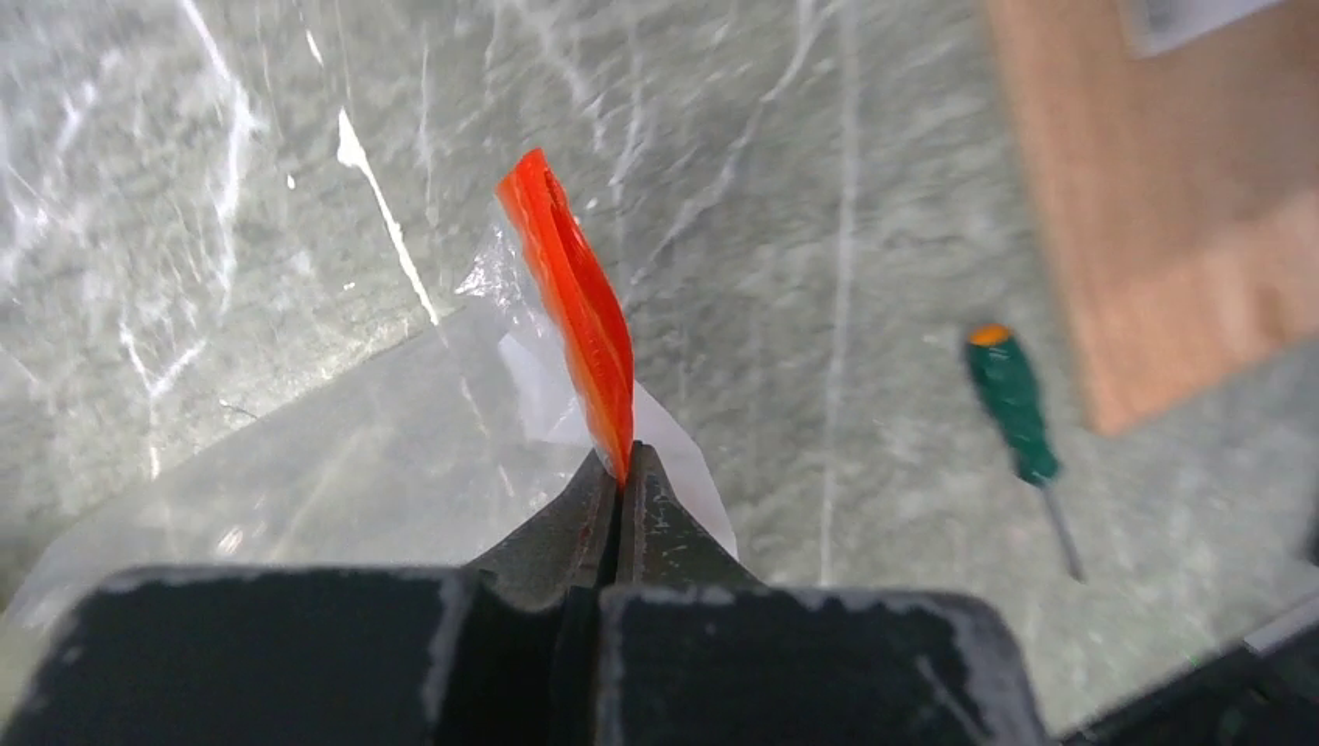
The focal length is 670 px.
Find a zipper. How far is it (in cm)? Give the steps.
Position in the image: (580, 302)
Endpoints: (559, 326), (618, 303)
Size in the image = sqrt((618 - 559)**2 + (326 - 303)**2) = 63 px
True size ~ 1.2 cm
Depth = focal length * true size / size in the image = 670 * 1.2 / 63 = 12.8 cm
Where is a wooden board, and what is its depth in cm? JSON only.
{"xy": [1182, 201], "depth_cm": 33.2}
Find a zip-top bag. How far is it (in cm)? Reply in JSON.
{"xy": [358, 467], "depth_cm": 28.0}
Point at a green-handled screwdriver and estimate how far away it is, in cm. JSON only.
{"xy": [1013, 407], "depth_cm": 32.1}
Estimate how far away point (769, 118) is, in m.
0.294
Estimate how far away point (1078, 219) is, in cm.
32.3
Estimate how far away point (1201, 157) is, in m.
0.330
